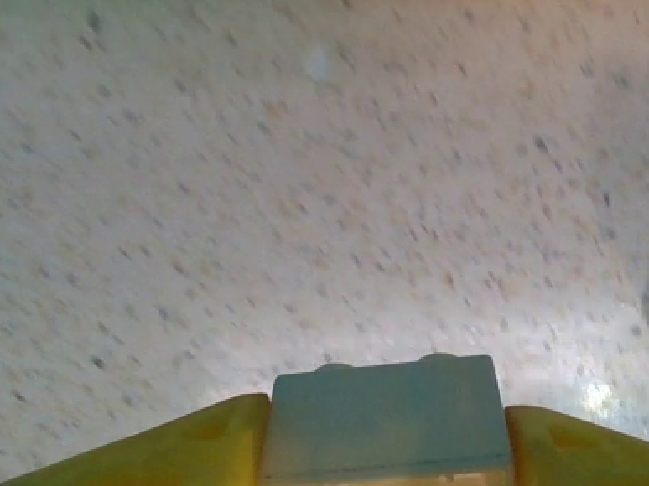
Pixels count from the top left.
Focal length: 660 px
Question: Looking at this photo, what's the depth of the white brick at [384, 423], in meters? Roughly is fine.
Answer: 0.09 meters

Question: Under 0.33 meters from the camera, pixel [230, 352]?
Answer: yes

